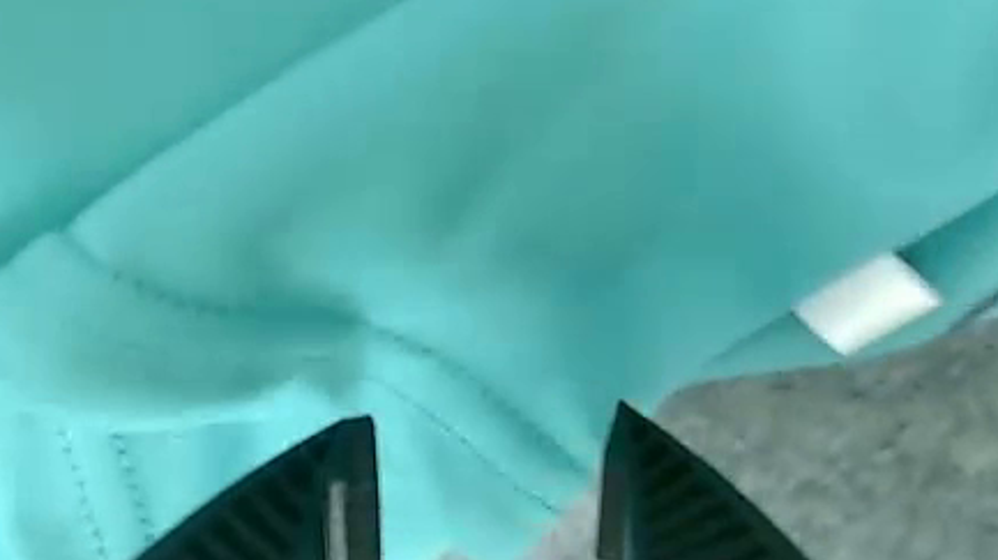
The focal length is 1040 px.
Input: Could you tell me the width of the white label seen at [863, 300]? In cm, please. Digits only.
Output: 1.4
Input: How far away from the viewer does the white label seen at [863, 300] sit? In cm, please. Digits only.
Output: 13.3
